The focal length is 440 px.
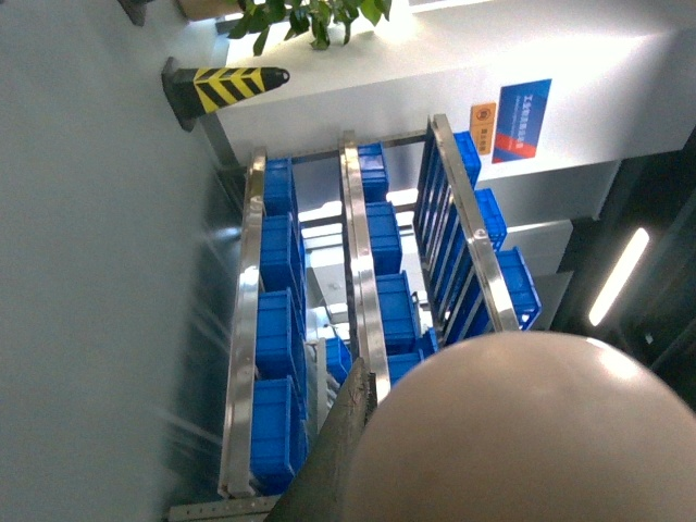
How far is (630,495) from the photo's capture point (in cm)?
6.9

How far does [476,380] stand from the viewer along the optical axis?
86 mm

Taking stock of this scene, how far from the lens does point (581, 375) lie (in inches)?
3.22

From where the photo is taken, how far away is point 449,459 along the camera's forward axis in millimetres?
75

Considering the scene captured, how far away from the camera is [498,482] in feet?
0.233

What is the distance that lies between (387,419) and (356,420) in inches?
0.49

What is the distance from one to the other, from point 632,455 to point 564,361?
0.75 inches

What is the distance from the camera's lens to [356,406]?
0.104 m

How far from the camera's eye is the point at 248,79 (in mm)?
2310

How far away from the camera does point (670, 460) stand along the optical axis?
0.071m

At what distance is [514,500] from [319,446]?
43mm

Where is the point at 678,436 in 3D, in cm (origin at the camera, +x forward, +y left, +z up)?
(7.4, -5.5, -2.8)

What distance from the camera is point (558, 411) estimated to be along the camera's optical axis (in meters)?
0.077

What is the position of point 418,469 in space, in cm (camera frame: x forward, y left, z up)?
(7.7, -1.1, -3.5)

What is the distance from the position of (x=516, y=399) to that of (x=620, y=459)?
0.018 metres

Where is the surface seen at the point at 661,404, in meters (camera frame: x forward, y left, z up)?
(0.078, -0.055, -0.024)

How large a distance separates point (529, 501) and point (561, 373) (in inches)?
0.98
